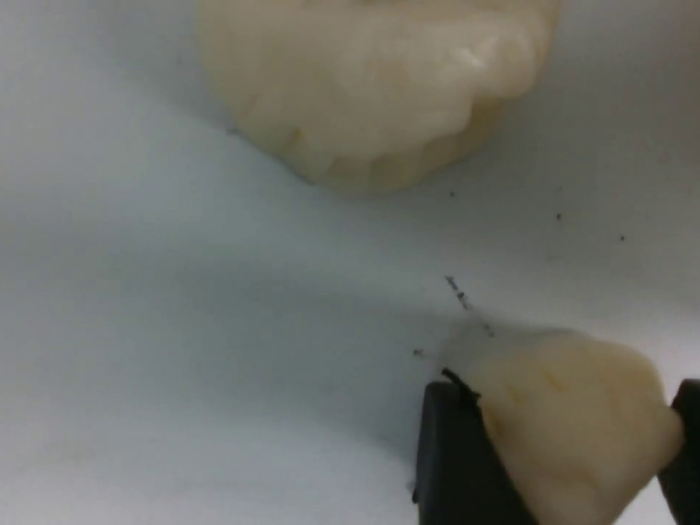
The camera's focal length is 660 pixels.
**Question:** Checking: how far is point (x=641, y=80) from my camera right now? No need to be exact.
**Answer:** 118 mm

**Question:** How much further from the lens than point (x=242, y=33) is point (x=614, y=311)? No need to be exact.
**Answer:** 30 mm

**Question:** Can you tell how far point (x=82, y=304) is from the camera? No need to be exact.
**Answer:** 105 mm

**Question:** Looking at this photo, what's the depth of point (x=299, y=425)? No need to be exact.
**Answer:** 116 mm

**Question:** Distance of point (x=433, y=316) from the lens? No need to be exact.
**Answer:** 116 mm

**Question:** Need depth of point (x=87, y=378) from the camera. No need to be exact.
**Answer:** 107 mm

